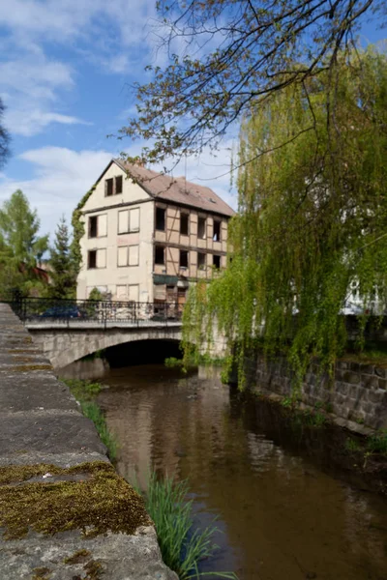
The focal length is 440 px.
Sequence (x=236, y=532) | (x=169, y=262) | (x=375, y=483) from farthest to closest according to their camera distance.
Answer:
(x=169, y=262) → (x=375, y=483) → (x=236, y=532)

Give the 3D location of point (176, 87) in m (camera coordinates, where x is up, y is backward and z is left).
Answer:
(1.98, -4.33, 0.17)

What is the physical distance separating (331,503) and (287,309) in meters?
4.70

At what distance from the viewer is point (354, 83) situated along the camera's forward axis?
7.75 m

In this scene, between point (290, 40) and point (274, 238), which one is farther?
point (274, 238)

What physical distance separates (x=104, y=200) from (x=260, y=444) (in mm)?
22286

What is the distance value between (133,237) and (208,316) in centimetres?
1420

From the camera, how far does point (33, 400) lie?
7.20 feet

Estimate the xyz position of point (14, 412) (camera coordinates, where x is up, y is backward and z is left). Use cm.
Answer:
(-55, -198, 80)

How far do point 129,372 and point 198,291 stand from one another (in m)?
7.16

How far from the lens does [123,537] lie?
0.97 metres

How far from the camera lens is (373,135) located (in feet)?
23.6

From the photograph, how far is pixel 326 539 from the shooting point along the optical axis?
4992 millimetres

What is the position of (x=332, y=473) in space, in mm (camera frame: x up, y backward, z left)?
(-2913, -7043, -2206)

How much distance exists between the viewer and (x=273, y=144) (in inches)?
385

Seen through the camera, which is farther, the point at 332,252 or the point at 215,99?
the point at 332,252

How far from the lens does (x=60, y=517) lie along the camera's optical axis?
3.40 feet

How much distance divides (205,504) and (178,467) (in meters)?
1.54

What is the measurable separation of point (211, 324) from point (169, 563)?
9770 mm

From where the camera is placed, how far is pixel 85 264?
28.8 meters

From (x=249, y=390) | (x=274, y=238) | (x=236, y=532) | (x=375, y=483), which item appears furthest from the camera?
(x=249, y=390)

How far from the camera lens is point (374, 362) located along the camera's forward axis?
8.52 meters

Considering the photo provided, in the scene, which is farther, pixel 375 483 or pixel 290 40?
pixel 375 483
